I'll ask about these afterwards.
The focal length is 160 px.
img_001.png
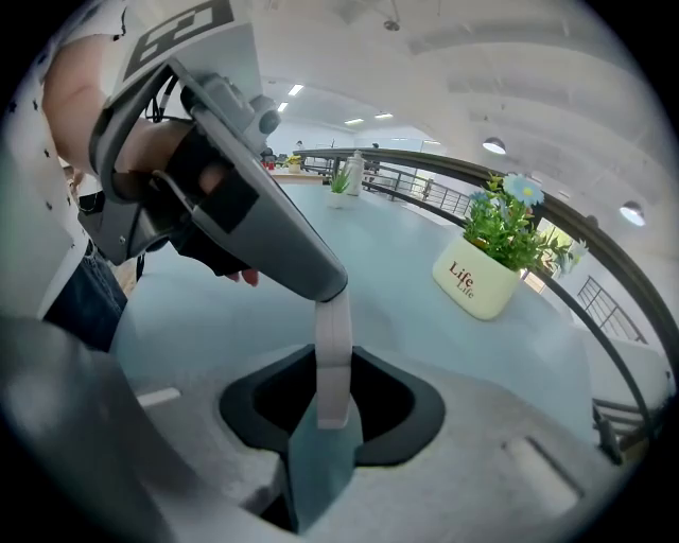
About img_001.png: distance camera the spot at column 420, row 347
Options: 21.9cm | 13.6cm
13.6cm
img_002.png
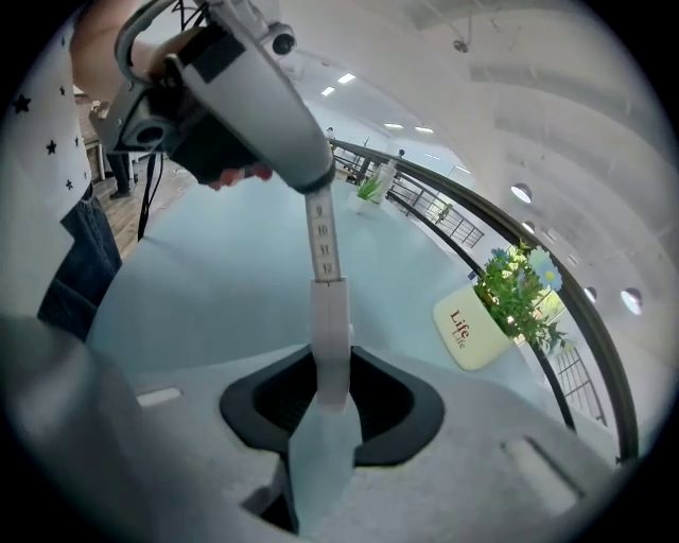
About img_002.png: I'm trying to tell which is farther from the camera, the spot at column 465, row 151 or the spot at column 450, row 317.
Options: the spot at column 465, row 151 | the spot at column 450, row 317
the spot at column 465, row 151
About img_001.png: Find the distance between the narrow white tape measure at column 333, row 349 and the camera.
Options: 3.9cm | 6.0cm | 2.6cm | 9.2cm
9.2cm
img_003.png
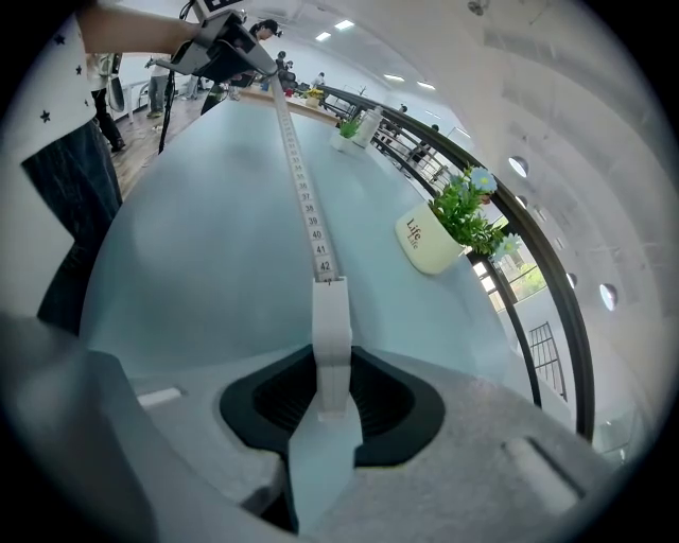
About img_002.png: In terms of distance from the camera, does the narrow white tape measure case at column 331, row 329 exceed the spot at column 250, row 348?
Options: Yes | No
No
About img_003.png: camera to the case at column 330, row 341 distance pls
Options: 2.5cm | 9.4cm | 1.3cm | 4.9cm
9.4cm
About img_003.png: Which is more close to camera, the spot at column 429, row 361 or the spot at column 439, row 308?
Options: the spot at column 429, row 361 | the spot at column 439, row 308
the spot at column 429, row 361
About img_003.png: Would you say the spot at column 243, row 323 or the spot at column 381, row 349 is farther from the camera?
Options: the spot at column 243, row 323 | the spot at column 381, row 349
the spot at column 381, row 349
